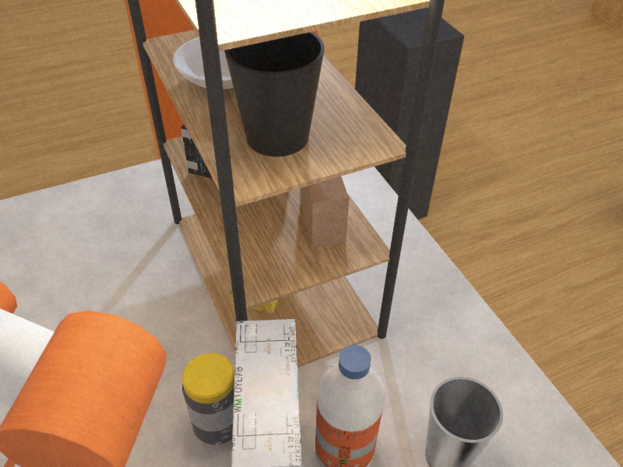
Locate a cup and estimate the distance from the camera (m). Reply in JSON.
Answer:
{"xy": [276, 94], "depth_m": 0.527}

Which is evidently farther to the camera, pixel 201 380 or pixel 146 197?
pixel 146 197

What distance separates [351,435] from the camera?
60.7cm

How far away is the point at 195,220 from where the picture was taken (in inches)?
37.95

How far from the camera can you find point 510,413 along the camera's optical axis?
2.439ft

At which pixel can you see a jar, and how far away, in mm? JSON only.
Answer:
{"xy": [209, 397], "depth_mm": 633}

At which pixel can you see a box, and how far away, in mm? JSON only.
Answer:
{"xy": [325, 211], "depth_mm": 678}

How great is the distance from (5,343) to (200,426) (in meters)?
0.302

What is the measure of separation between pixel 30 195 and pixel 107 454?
77.4cm

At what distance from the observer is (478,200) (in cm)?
216.0

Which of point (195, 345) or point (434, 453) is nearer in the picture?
point (434, 453)

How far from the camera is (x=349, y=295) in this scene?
2.829 feet

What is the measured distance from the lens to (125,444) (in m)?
0.361

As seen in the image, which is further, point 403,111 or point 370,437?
point 403,111

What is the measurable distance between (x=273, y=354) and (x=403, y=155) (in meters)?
0.230

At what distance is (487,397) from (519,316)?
1240 millimetres

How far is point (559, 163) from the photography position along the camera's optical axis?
2.310 m

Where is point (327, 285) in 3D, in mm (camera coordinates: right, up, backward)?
(23, -75, -875)

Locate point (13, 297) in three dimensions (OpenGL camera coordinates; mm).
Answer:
(-284, -61, -578)

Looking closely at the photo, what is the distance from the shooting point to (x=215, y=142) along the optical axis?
48.5 centimetres
